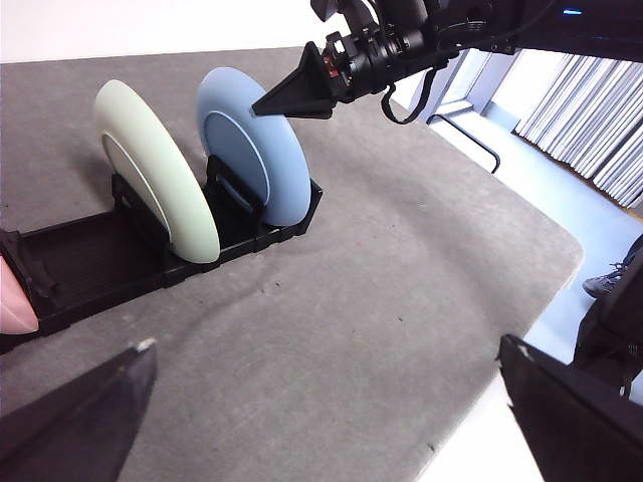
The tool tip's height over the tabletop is 12.5 inches.
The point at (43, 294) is 1.0 inches above the tabletop.
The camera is 16.4 inches above the tabletop.
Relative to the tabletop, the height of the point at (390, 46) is 11.5 inches.
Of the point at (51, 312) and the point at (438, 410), the point at (438, 410) is lower.
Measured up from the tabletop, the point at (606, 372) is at 4.0 inches.
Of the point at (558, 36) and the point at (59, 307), the point at (59, 307) is lower.
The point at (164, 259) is 1.4 inches above the tabletop.
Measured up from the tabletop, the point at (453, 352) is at 0.0 inches.
